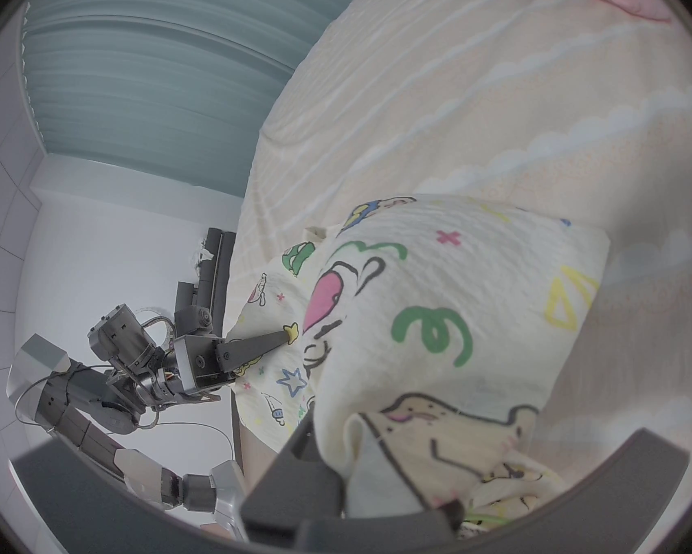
Check: pixel 395,112 nearer than 3 in to camera? (yes/no)
No.
6 in — is pixel 330,216 closer than that to the camera? (yes/no)
No.
What's the z-distance of pixel 203,297 from the camera? A rough figure will do. Reply in plain English.
The image puts pixel 203,297 at a depth of 74 in.
Along the viewing direction, how far away is pixel 378,159? A rough figure will do. Reply in plain English.
The camera sees pixel 378,159 at a depth of 8 in.
